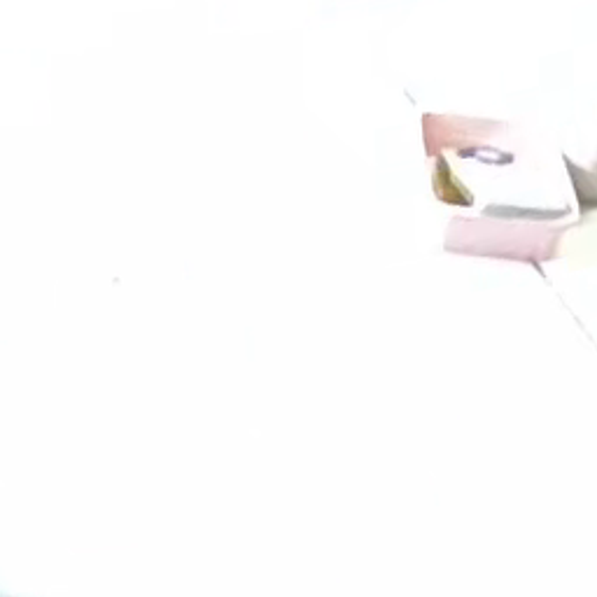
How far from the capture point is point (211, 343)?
1.007 metres

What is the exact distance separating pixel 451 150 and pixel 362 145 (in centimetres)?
7.7

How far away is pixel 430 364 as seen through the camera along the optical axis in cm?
99.1

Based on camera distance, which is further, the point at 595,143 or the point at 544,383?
the point at 595,143

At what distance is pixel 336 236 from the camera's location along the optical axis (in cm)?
110.6

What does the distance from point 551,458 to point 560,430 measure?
0.083 ft

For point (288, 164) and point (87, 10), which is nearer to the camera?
point (288, 164)

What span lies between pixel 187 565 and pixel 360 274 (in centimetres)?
30.6

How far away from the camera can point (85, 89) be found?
1270mm

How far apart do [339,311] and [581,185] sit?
237mm

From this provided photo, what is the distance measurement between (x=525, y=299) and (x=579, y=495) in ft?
0.622

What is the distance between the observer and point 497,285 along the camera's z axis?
1.053 metres

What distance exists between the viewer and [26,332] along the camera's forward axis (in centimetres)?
99.1

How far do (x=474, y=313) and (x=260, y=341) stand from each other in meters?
0.166

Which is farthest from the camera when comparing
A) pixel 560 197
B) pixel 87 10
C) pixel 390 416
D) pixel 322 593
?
pixel 87 10

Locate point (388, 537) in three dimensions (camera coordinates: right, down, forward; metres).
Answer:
(0.061, 0.162, 0.893)

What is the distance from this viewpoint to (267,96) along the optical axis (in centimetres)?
127.4

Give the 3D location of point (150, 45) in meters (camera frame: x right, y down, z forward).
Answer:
(-0.152, -0.259, 1.372)

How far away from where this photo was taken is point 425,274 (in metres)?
1.069

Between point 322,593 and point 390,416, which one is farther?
point 390,416

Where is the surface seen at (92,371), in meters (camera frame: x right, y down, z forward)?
(-0.151, 0.054, 0.960)

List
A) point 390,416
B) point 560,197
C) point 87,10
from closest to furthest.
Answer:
point 390,416, point 560,197, point 87,10

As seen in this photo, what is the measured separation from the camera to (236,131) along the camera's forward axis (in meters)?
1.206
